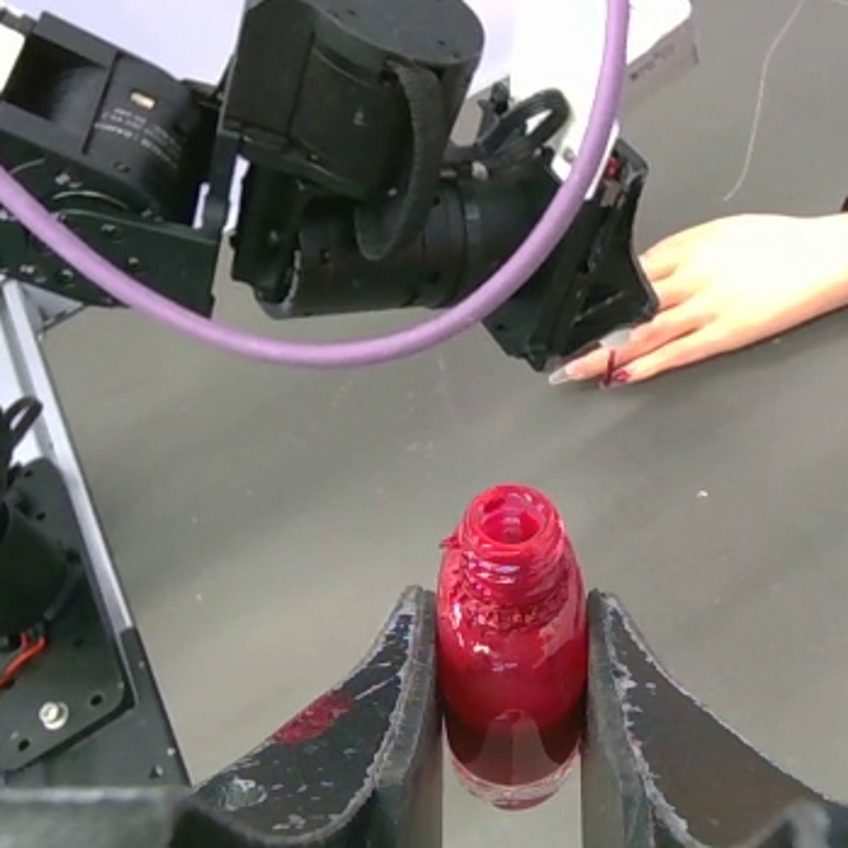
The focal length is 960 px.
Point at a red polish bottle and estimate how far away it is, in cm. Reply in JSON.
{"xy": [509, 596], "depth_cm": 11.8}
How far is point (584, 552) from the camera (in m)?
0.478
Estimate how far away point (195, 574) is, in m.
0.523
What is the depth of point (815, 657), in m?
0.423
